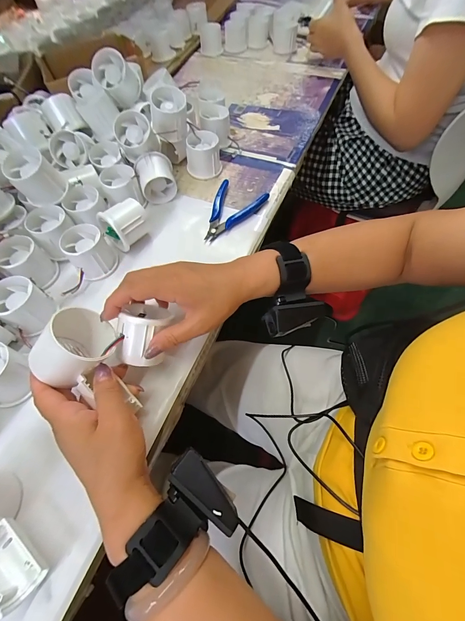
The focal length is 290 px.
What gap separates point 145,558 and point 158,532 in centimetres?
1.6

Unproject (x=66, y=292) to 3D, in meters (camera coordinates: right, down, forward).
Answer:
(-0.210, -0.023, 0.368)

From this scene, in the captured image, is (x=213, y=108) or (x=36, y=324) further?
(x=213, y=108)

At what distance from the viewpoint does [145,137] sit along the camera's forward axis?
0.413 metres

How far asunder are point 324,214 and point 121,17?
0.750 metres

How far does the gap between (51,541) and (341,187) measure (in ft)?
2.624

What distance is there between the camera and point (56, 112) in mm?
445

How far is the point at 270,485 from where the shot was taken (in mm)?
426

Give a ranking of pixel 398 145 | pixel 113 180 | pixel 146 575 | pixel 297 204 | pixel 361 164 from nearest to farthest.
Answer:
pixel 146 575, pixel 113 180, pixel 398 145, pixel 361 164, pixel 297 204

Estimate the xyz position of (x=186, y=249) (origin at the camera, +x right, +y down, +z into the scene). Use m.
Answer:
(-0.064, -0.086, 0.410)

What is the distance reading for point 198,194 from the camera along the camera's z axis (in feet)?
1.527

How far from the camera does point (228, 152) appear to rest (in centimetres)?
51.7

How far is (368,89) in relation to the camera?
59.8 cm

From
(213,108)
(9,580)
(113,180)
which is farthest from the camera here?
(213,108)

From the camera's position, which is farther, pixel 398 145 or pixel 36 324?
pixel 398 145

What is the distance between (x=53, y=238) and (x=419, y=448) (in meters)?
0.434

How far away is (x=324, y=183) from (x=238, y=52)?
15.89 inches

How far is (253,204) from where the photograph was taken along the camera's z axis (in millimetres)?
432

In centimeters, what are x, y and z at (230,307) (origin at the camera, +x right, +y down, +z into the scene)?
(-0.2, -0.3, 28.8)

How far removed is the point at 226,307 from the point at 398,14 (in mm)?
669

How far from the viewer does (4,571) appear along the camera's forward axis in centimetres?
23.1

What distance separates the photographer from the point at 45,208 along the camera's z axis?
39.4 centimetres

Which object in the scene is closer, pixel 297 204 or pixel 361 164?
pixel 361 164
